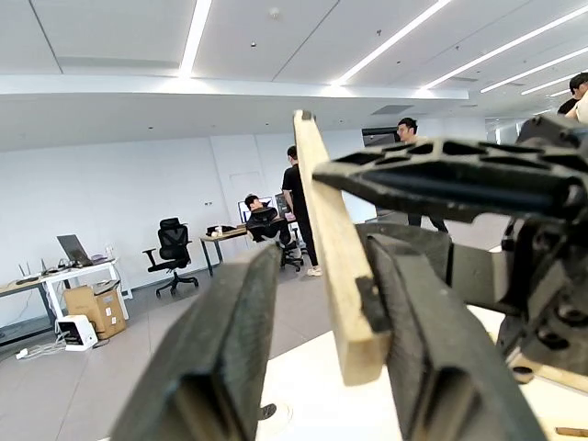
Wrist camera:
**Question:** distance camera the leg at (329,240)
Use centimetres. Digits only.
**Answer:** 9.2

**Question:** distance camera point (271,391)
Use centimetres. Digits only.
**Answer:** 41.4

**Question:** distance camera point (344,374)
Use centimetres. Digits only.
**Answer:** 7.6

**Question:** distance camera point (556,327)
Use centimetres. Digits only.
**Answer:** 11.4

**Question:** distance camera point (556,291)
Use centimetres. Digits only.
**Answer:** 10.9

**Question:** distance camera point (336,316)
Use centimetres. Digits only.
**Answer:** 7.9

